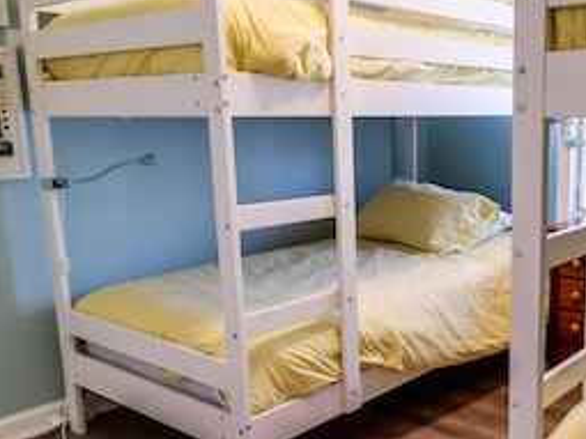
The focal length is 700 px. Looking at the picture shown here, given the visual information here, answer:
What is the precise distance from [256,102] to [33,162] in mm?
1137

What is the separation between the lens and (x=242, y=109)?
1.98 metres

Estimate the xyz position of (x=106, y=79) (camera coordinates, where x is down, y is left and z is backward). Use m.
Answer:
(-0.42, 0.53, -2.35)

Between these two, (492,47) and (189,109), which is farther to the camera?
(492,47)

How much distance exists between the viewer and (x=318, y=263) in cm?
298

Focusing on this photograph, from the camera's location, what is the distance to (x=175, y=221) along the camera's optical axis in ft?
10.4

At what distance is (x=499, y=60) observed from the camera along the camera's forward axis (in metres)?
2.80

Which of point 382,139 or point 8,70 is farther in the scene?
point 382,139

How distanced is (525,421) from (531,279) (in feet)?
0.94

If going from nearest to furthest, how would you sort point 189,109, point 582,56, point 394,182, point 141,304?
point 582,56 < point 189,109 < point 141,304 < point 394,182

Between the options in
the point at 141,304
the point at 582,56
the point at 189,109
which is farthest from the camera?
the point at 141,304

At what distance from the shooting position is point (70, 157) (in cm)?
287

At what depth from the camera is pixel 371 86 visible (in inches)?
90.1

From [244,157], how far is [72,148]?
736 millimetres

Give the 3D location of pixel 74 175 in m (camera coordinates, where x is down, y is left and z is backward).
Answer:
(-0.15, 0.77, -2.89)

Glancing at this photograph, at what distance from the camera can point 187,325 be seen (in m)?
2.25

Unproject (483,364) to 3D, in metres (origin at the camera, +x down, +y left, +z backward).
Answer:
(0.70, -0.92, -3.20)

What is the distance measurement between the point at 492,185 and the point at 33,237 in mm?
2232

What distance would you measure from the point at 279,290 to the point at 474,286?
774mm

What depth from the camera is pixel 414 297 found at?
2.53 metres

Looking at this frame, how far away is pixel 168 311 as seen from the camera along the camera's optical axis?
2.39 metres

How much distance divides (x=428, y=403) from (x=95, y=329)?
1.28 m

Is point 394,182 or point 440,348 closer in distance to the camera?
point 440,348
